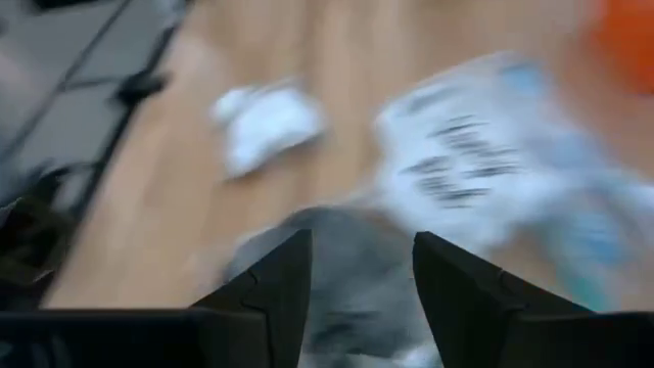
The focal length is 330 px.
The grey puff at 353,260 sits 19.3 cm from the camera.
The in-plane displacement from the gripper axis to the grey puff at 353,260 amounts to 0.4 cm right and 5.3 cm down.
